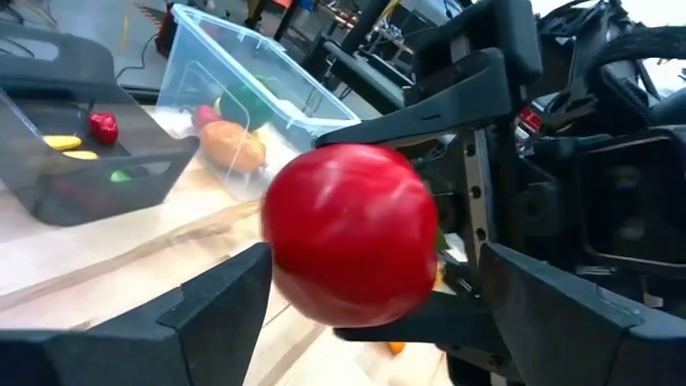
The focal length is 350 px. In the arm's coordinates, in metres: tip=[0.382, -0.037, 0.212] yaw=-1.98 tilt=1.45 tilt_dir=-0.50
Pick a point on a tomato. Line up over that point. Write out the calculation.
Tomato: at (348, 241)
Where the gripper would land: (378, 256)
Offset right in the image ≈ -0.013 m
Offset up in the image ≈ -0.006 m (measured in the arm's xy plane; from this camera angle, the point appears above the landing spot)
Image right, in the arm's axes = (cos(yaw), sin(yaw)) = (cos(-1.98), sin(-1.98)) = (-0.398, -0.917)
Image up, in the arm's axes = (-sin(yaw), cos(yaw)) = (0.917, -0.398)
Move = offset right × image right + offset up × image up = -0.013 × (-0.398, -0.917) + (-0.006) × (0.917, -0.398) = (0.000, 0.014) m
New position = tip + move = (0.382, -0.037) + (0.000, 0.014) = (0.382, -0.023) m
Distance to move = √(0.000² + 0.014²) = 0.014 m
Lined up already (within 0.02 m)? 0.014 < 0.02, so yes
